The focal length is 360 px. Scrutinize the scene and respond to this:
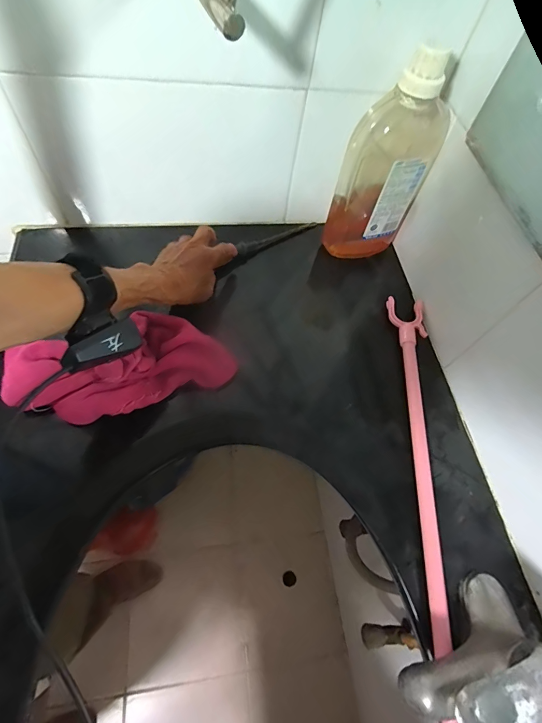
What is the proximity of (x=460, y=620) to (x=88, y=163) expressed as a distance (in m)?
0.67

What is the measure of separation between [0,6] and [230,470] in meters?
1.04

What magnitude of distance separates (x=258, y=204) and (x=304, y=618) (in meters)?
1.06

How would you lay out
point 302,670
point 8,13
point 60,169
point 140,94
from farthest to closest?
point 302,670 > point 60,169 > point 140,94 > point 8,13

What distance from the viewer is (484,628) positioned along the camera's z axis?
1.078 feet

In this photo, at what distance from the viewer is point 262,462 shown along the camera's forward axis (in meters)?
1.13

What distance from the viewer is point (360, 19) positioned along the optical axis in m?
0.36

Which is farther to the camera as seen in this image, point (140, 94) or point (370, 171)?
point (370, 171)

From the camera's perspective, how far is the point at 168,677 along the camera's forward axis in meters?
0.92

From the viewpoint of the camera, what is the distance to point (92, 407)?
385 mm

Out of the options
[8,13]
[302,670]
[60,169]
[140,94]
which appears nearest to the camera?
[8,13]

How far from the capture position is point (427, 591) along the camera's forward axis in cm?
35.3

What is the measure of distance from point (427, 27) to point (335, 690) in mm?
1287

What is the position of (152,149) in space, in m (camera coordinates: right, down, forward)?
(-0.152, -0.271, 0.459)

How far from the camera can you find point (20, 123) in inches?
16.33

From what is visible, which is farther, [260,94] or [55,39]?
[260,94]

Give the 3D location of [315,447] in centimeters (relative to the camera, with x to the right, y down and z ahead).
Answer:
(5.3, 10.3, 42.8)

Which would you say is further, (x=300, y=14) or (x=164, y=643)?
(x=164, y=643)

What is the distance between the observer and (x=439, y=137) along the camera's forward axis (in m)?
0.45

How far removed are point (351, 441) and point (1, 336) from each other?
35.7 cm

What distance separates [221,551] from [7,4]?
1.15 metres

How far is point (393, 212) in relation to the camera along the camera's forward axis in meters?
0.50

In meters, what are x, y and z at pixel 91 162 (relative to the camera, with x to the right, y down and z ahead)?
(-0.232, -0.257, 0.465)
